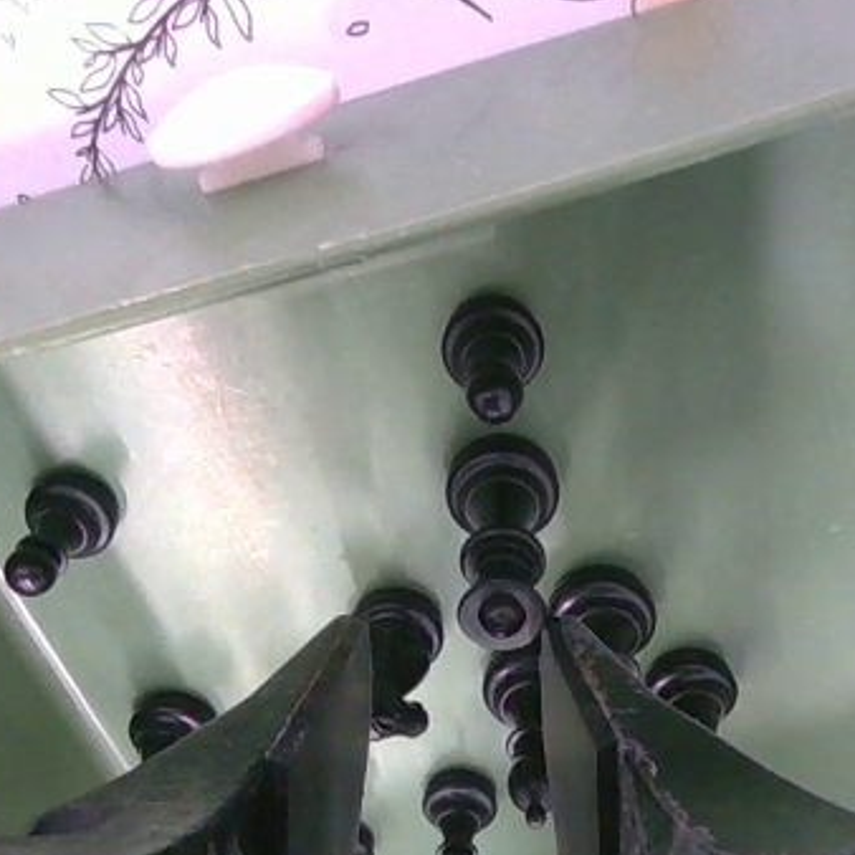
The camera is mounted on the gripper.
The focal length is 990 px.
**If the gripper swept sideways toward the black pawn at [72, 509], which of its sides, right or left, would the gripper reach last, as seen from the camera?**
left

**Suppose a robot drags the black pawn a little to the right. Relative to the image, is that toward the centre or away from the centre?**
toward the centre

